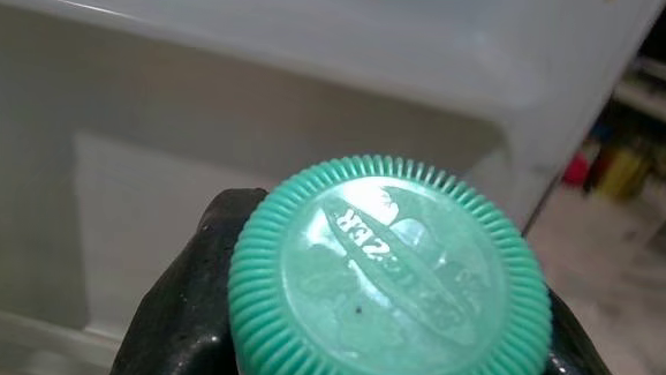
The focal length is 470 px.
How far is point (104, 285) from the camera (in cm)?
35.9
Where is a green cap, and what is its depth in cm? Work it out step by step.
Location: (392, 321)
Edges: (229, 304), (549, 304)
Span in pixels = 549 - 229 = 320 px
Actual span ≈ 4.1 cm
Depth = focal length · actual span / span in pixels = 470 · 4.1 / 320 = 6.0 cm
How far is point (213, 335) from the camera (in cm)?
5.9
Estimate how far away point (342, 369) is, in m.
0.054
